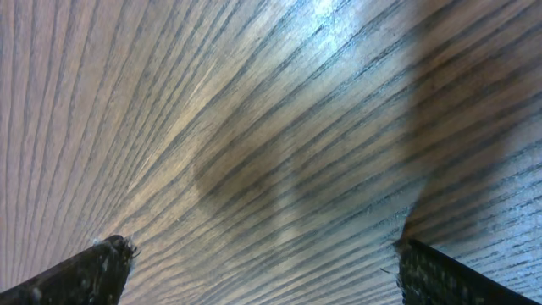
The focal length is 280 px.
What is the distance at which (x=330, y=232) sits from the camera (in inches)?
4.34

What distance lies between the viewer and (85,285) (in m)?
0.071

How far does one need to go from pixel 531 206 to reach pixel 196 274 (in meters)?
0.153

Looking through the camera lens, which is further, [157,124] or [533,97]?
[157,124]

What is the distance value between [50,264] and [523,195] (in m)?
0.323

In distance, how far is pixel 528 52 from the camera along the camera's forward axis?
0.218 feet

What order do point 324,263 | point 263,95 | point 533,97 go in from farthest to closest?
point 324,263 → point 263,95 → point 533,97

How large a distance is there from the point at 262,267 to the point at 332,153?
0.237 feet

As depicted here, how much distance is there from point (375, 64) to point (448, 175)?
0.041m

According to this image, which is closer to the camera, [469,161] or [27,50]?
[469,161]

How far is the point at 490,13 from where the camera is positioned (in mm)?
66

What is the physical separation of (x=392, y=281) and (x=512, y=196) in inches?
2.09

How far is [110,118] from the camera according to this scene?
0.435 feet

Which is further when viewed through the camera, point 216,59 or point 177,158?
point 177,158

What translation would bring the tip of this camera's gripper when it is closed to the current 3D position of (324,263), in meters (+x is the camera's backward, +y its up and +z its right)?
(-0.023, -0.014, 0.024)

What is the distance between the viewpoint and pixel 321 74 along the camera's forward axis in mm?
87

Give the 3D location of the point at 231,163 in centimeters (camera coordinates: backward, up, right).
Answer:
(-11.5, -0.5, -1.5)

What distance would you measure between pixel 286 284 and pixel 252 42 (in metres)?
0.110

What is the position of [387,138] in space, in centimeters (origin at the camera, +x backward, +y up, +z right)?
(-8.7, 0.4, 3.8)

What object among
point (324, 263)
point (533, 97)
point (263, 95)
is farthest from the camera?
point (324, 263)

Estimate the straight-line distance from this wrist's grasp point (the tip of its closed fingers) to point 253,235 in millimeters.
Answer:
34

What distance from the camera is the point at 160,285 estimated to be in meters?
0.180

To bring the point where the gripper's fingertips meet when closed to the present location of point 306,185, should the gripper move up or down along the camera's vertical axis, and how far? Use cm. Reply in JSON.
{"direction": "up", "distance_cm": 2.2}

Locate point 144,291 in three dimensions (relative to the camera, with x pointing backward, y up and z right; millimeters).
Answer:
(-193, -99, -88)

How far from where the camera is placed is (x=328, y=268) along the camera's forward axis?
0.390ft

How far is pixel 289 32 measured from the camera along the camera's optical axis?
0.280ft

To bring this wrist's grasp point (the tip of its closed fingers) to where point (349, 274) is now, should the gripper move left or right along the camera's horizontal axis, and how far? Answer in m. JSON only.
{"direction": "right", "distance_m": 0.034}
